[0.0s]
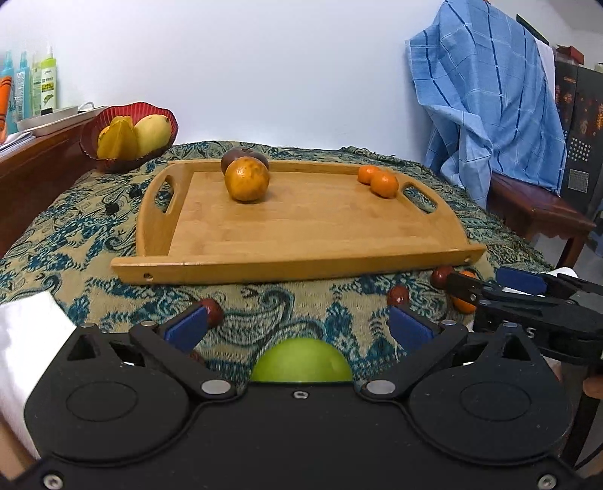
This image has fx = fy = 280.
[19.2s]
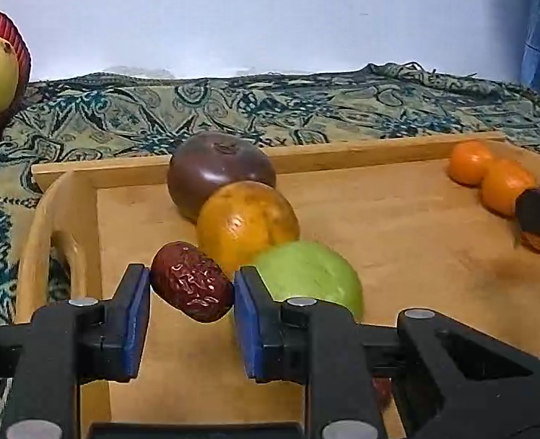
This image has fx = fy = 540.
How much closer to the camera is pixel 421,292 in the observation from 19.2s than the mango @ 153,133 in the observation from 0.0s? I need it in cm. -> 15.6
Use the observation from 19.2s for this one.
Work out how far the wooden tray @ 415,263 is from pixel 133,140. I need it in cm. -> 25.2
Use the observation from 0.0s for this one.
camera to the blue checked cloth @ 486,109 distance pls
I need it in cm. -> 65.3
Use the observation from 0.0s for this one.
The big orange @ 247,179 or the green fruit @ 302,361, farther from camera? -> big orange
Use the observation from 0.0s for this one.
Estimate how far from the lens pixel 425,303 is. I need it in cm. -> 24.2
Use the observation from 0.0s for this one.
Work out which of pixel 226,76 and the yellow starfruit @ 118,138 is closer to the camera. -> yellow starfruit @ 118,138
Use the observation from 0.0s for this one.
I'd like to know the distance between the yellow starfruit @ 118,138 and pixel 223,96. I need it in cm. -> 35.9
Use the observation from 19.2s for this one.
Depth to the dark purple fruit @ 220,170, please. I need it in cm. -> 30.8
